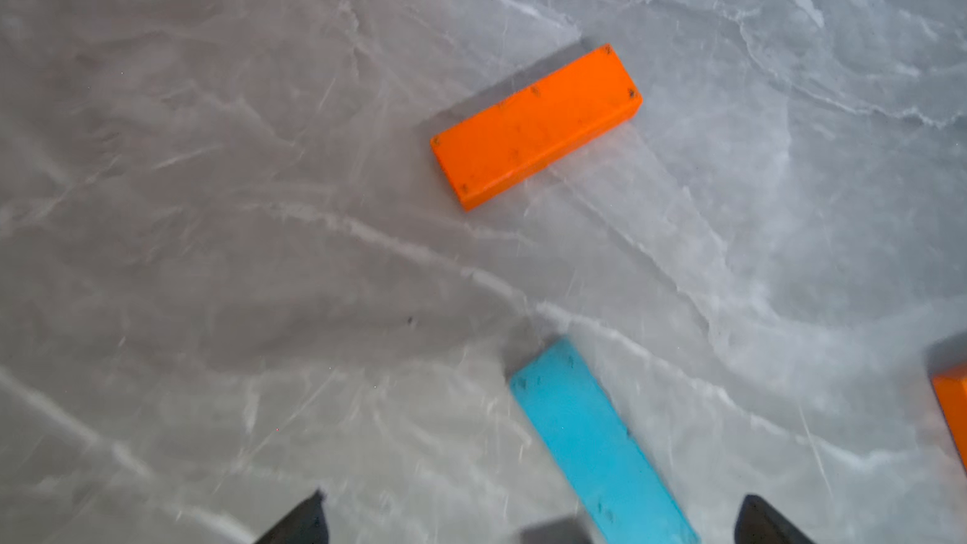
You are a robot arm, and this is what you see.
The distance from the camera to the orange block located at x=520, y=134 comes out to 7 inches.
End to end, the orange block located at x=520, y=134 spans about 3 inches.
